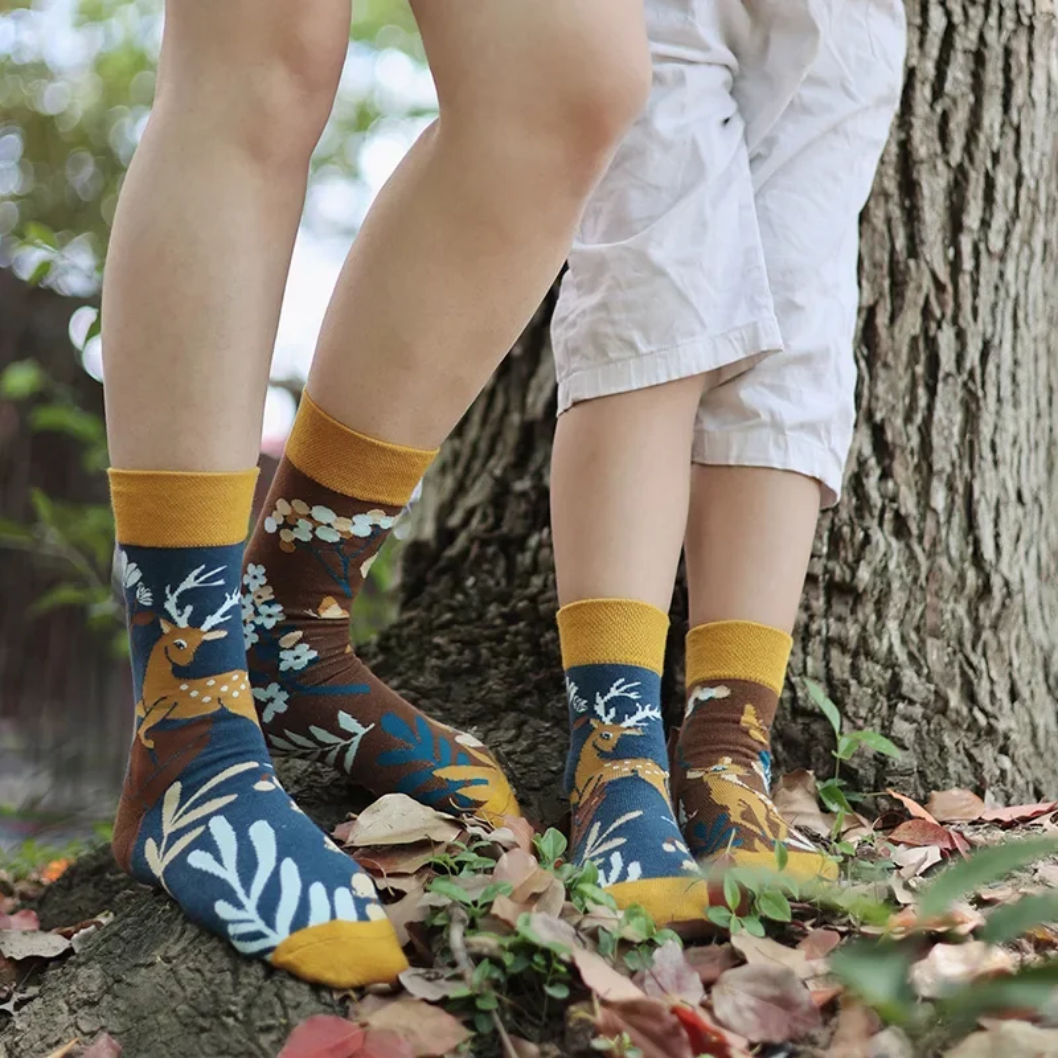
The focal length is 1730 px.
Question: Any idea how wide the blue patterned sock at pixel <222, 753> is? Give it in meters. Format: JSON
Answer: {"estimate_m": 0.076}

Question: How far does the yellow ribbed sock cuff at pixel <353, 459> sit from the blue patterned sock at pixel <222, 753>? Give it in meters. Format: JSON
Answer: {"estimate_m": 0.180}

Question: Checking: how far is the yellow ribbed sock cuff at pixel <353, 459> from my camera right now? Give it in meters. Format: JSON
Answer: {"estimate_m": 0.986}

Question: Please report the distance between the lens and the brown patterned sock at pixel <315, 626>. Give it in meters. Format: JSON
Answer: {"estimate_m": 1.051}

